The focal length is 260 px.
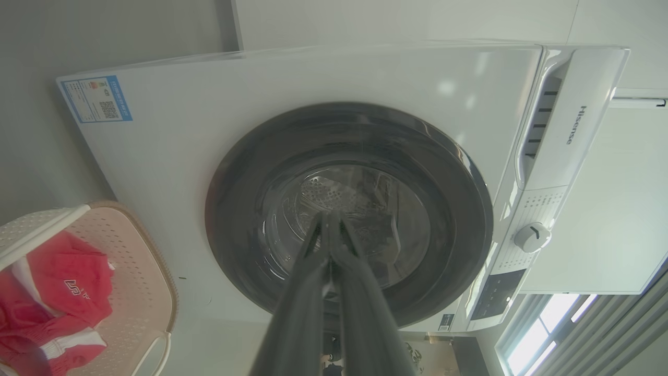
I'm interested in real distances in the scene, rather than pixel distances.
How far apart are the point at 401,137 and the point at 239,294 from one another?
1.696 ft

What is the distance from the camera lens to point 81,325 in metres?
0.350

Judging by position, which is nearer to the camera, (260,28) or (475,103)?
(475,103)

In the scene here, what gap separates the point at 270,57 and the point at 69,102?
365 millimetres

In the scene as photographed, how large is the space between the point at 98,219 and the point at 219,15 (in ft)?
3.000

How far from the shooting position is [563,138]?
0.385 meters

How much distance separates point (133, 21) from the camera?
1.828 ft

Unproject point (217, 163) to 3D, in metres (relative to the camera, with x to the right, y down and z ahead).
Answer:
(-0.190, -0.061, 0.416)

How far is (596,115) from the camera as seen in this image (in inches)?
14.42

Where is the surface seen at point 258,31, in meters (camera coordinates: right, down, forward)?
(-0.286, -0.634, 0.940)

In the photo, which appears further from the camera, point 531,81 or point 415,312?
point 415,312

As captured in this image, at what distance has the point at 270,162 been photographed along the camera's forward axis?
37.9 centimetres

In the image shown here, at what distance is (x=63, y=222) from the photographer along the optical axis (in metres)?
0.281

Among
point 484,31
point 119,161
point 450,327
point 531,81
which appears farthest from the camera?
point 484,31

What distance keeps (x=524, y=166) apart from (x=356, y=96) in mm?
300

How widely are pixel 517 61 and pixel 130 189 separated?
659 millimetres

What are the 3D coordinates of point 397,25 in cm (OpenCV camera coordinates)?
(21.7, -60.9, 87.2)

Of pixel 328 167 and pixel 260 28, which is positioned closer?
pixel 328 167

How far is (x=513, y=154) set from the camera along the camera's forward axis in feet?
1.275

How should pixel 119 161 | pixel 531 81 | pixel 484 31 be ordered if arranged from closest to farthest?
pixel 531 81 → pixel 119 161 → pixel 484 31

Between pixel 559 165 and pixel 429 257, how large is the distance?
260 mm

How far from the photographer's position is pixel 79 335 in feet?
1.095

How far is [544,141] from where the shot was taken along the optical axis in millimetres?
386
